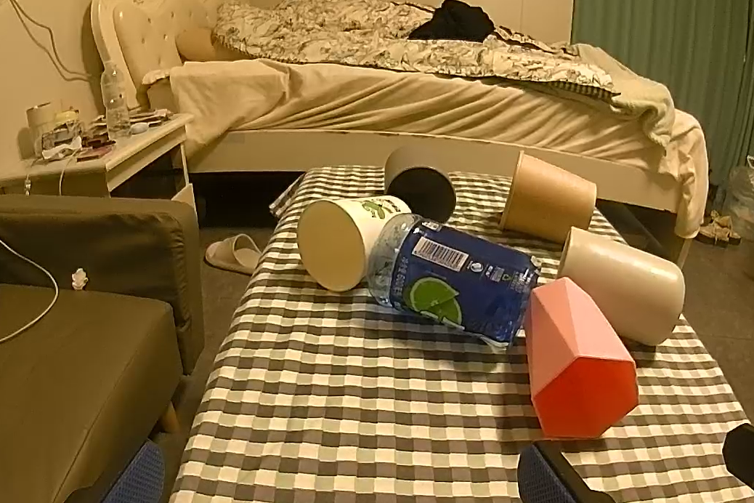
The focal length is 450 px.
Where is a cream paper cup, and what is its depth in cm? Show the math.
Location: (342, 249)
Endpoints: (311, 276), (369, 196)
Size in pixels = sqrt((369 - 311)**2 + (276 - 196)**2) = 99 px
True size ~ 7.8 cm
Depth = focal length * true size / size in pixels = 450 * 7.8 / 99 = 35.5 cm
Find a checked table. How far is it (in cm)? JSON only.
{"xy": [357, 475], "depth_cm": 22.1}
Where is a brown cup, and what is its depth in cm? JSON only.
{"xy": [549, 198], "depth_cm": 38.9}
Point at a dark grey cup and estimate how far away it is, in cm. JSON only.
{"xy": [422, 184], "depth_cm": 41.4}
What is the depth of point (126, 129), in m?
0.961
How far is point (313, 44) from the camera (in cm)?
132.2
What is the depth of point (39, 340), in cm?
60.7
